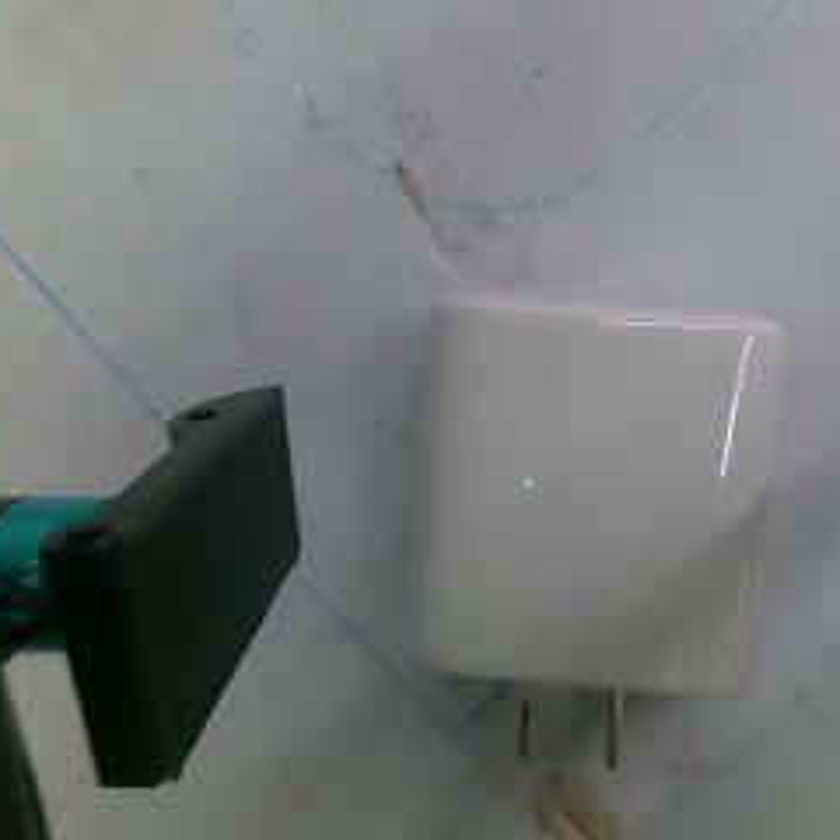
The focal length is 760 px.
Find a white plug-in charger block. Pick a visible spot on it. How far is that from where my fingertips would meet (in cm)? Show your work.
Where the fingertips would meet: pixel (597, 463), depth ≈ 11.2 cm
White plug-in charger block: pixel (596, 428), depth ≈ 9.6 cm
Forward = object depth − fingertip depth = 9.6 − 11.2 = -1.6 cm
Right of the fingertips ≈ -0.2 cm
Down from the fingertips ≈ -0.5 cm
Straight-line distance = √(forward² + right² + down²) = √((-1.6)² + (-0.2)² + (-0.5)²) = 1.7 cm
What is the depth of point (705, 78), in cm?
12.1
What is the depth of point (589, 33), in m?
0.122
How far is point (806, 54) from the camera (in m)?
0.120
